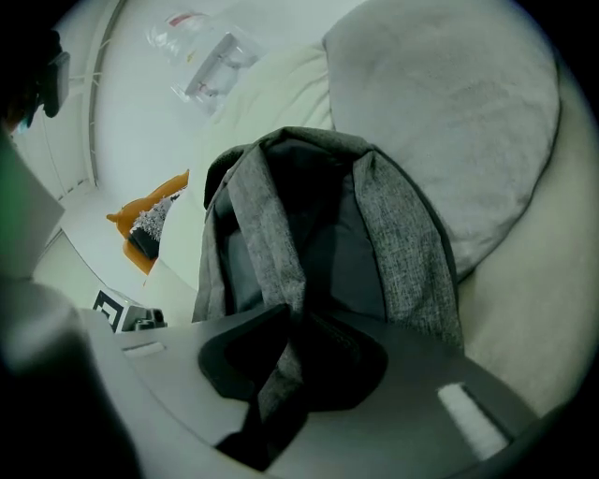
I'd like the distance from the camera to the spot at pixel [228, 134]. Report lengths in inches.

8.3

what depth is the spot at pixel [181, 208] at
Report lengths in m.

0.333

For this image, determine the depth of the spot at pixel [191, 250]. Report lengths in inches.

11.9

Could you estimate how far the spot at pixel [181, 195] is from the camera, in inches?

14.1

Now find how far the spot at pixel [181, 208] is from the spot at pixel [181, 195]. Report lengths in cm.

6.4

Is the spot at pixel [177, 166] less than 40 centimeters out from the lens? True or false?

False

